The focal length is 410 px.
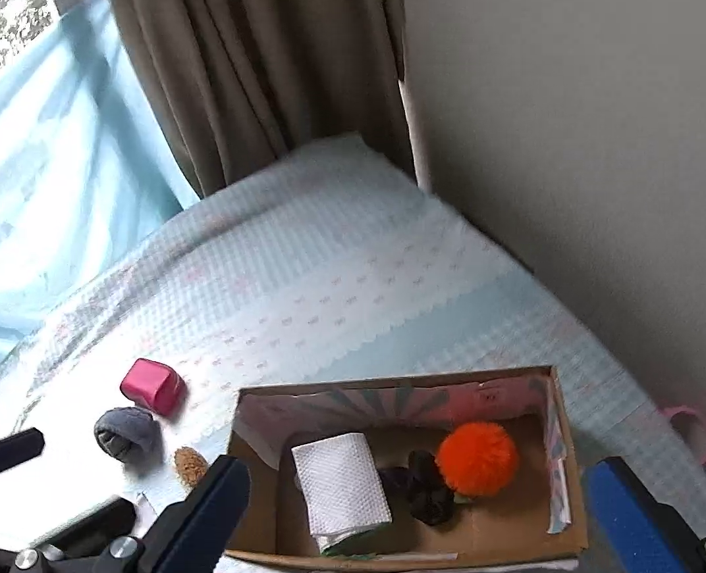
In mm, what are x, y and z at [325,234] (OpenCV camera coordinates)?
(-47, -87, 677)

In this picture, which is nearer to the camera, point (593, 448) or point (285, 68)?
point (593, 448)

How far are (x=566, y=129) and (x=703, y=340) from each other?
1.176 feet

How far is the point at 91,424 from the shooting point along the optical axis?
55.4 centimetres

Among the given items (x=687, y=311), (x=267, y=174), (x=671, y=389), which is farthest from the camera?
(x=267, y=174)

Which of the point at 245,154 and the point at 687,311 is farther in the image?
the point at 245,154

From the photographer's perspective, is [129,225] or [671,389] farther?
[129,225]

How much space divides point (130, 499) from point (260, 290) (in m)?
0.38

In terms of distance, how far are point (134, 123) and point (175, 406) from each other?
76.9cm

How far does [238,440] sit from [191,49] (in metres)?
0.75

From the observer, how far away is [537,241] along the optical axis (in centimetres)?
67.8

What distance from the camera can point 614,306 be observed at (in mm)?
545

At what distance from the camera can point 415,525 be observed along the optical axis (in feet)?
1.12

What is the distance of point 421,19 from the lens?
69.6 cm

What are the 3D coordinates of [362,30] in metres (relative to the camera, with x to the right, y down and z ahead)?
(-0.003, -0.596, 0.803)

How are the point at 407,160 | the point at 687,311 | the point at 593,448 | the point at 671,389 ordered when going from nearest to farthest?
the point at 593,448, the point at 687,311, the point at 671,389, the point at 407,160

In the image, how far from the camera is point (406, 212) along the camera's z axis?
0.67 metres

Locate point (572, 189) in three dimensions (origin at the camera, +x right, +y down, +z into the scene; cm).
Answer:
(32.9, -16.0, 54.6)

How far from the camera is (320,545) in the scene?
333mm

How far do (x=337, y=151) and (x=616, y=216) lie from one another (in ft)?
1.85

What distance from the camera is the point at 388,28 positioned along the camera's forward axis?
0.78 m

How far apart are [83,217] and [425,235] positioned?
941 mm

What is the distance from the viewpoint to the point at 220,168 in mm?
883
